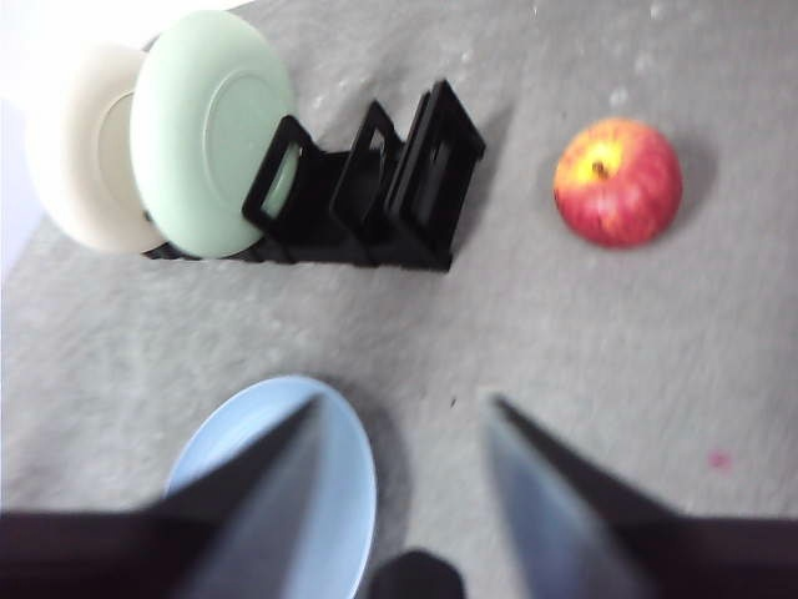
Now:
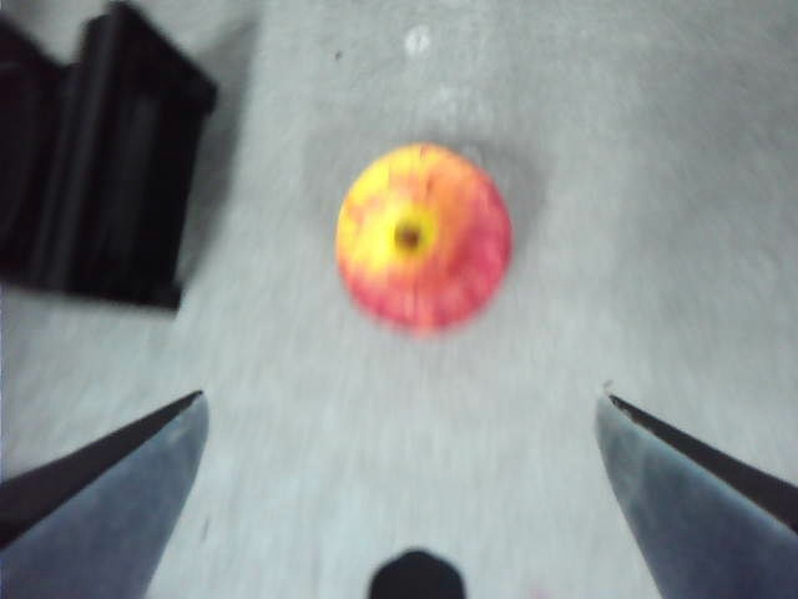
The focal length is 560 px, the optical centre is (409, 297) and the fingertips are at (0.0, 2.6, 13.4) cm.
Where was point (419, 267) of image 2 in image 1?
[608, 180]
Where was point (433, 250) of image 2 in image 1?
[617, 170]
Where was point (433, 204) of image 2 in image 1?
[617, 143]
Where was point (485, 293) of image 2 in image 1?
[658, 200]
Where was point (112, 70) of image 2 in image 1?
[435, 112]
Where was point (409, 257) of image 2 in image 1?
[602, 178]
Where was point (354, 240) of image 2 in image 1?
[566, 173]
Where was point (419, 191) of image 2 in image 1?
[608, 138]
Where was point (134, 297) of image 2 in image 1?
[427, 245]
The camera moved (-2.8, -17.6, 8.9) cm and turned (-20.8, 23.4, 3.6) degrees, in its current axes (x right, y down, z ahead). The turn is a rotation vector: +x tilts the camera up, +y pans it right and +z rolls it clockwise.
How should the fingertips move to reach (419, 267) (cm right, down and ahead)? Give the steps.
Match in image 1: (608, 180)
Lens distortion: small
With the camera's turn undone = (608, 180) rotated by (20.8, -23.4, -3.6) degrees = (366, -55)
Shift in y = -55 − 267 = -322 px
Pixels from centre = -55 − 297 = -352 px
Depth = (focal length × move down − pixels from centre × move ahead) / shift = (560 × (-17.6) − (-352) × 8.9) / (-322) = (-9856 − (-3132.8)) / (-322) = -6723.2 / (-322) = 20.9 cm
Right of the camera = (x − centre x) × depth / focal length = (419 − 409) × 20.9 / 560 = 0.4 cm
Down from the camera = (y − centre y) × depth / focal length = (267 − 297) × 20.9 / 560 = -1.1 cm
From the fingertips = (right, down, depth) − fingertips = (0.4, -1.1, 20.9) − (0.0, 2.6, 13.4) = (0.4, -3.7, 7.5) cm
Between the fingers? no
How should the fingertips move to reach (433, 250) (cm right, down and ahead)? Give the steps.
Match in image 1: (617, 170)
Lens distortion: small
With the camera's turn undone = (617, 170) rotated by (20.8, -23.4, -3.6) degrees = (375, -67)
Shift in y = -67 − 250 = -317 px
Pixels from centre = -67 − 297 = -364 px
Depth = (focal length × move down − pixels from centre × move ahead) / shift = (560 × (-17.6) − (-364) × 8.9) / (-317) = (-9856 − (-3239.6)) / (-317) = -6616.4 / (-317) = 20.9 cm
Right of the camera = (x − centre x) × depth / focal length = (433 − 409) × 20.9 / 560 = 0.9 cm
Down from the camera = (y − centre y) × depth / focal length = (250 − 297) × 20.9 / 560 = -1.8 cm
From the fingertips = (right, down, depth) − fingertips = (0.9, -1.8, 20.9) − (0.0, 2.6, 13.4) = (0.9, -4.4, 7.5) cm
Between the fingers? no
